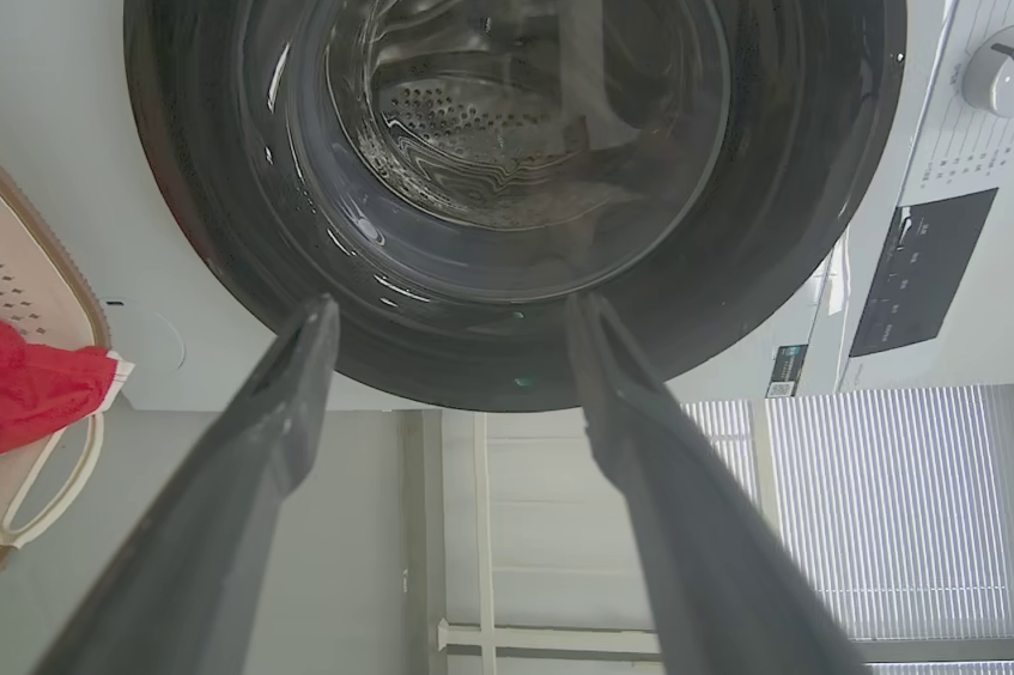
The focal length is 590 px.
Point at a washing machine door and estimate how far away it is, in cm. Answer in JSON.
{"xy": [805, 139], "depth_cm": 37.3}
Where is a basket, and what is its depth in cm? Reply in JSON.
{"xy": [1, 223], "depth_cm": 41.7}
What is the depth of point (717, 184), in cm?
41.2
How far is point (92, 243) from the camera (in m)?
0.532
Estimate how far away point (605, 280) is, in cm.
46.8
